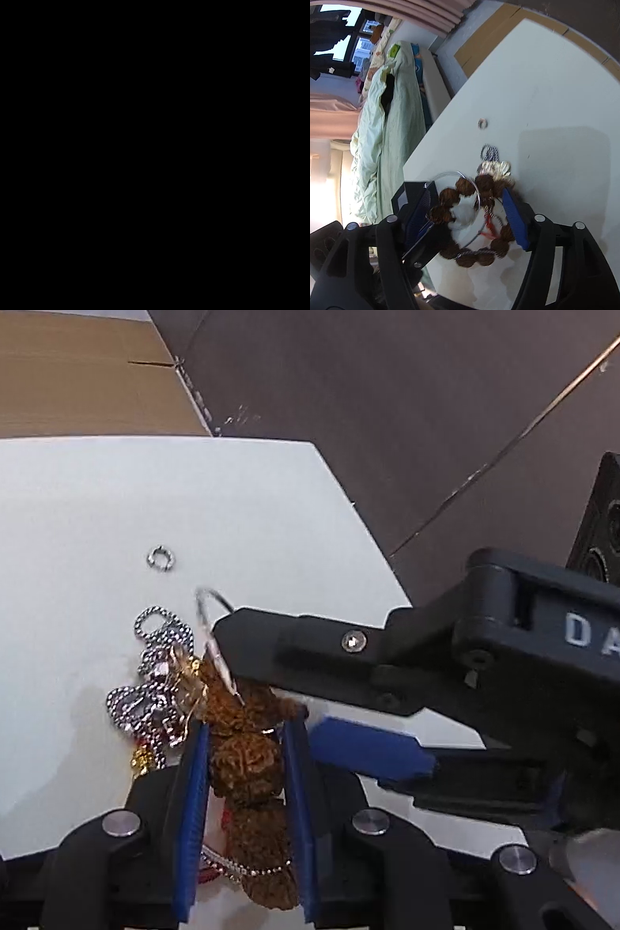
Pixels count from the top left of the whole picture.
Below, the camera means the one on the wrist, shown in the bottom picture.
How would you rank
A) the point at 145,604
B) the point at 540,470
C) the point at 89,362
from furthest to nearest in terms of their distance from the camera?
the point at 89,362 > the point at 540,470 > the point at 145,604

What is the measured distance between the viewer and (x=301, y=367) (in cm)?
80.4

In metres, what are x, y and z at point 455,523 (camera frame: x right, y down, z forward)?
(0.207, -0.133, 0.656)

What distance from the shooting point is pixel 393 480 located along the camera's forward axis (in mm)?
716

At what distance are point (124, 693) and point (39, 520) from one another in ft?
0.297

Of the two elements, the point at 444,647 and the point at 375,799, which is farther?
the point at 375,799

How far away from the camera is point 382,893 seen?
2.58 inches

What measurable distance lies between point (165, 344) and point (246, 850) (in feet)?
4.378

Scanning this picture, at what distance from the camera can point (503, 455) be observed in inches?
22.93

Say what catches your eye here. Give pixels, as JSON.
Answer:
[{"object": "brown bead bracelet", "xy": [247, 760]}]

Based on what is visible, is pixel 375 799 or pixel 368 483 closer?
pixel 375 799

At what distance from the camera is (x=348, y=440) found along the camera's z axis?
2.503 ft

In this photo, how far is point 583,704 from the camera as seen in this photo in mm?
80

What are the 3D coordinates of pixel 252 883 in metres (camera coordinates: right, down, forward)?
(-0.013, 0.068, 0.111)

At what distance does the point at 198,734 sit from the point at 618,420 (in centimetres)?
59.1

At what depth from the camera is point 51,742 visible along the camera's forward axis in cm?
15.5

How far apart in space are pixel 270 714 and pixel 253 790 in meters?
0.021

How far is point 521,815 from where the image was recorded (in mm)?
122
